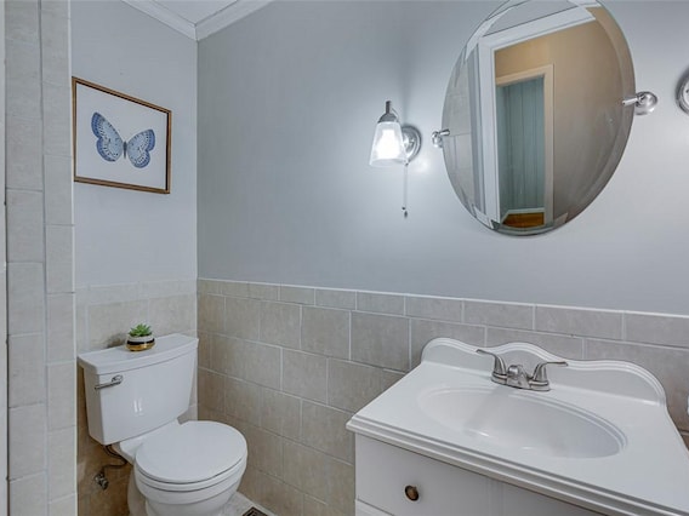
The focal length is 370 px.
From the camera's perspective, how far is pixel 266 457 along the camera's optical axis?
1.74 m

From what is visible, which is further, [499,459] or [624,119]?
[624,119]

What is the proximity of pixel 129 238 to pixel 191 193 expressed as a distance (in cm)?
42

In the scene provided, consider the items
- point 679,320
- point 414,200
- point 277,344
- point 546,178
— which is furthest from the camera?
point 277,344

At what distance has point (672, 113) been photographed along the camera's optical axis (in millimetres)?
962

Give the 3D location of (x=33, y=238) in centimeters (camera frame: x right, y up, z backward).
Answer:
(-41, 3, -48)

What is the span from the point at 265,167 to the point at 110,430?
1285 mm

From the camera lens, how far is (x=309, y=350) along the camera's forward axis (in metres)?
1.59

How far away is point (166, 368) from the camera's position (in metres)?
1.64

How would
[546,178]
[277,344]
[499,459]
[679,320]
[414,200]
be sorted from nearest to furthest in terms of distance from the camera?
[499,459] < [679,320] < [546,178] < [414,200] < [277,344]

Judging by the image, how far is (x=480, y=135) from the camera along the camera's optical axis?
1.23 m

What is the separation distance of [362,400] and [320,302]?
42cm

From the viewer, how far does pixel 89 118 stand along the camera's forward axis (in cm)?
159

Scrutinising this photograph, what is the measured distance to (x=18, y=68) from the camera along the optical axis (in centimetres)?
47

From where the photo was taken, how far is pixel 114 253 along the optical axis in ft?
5.53

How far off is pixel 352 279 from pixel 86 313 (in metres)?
1.15

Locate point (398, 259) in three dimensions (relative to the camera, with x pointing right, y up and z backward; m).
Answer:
(0.20, -0.01, -1.38)

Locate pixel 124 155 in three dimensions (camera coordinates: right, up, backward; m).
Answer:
(-1.02, 0.48, -1.71)

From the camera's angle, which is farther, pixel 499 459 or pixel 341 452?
pixel 341 452

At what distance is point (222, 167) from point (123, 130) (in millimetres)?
463

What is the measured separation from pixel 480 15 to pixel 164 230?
1665mm

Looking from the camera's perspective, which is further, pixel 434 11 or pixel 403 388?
pixel 434 11

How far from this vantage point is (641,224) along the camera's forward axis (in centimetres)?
100
